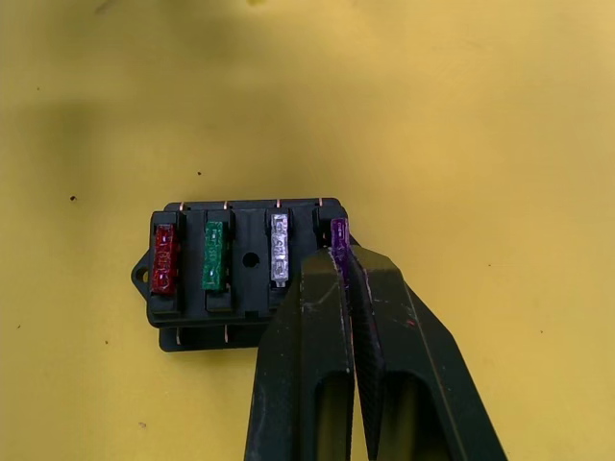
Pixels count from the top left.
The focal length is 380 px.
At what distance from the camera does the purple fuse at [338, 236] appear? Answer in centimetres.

approximately 10.7 centimetres

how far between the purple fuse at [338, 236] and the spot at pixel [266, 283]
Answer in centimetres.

approximately 3.1 centimetres

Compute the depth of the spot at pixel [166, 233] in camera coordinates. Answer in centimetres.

approximately 12.0 centimetres

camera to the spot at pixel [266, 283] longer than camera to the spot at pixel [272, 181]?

no

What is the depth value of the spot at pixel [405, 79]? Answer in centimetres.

approximately 17.4 centimetres

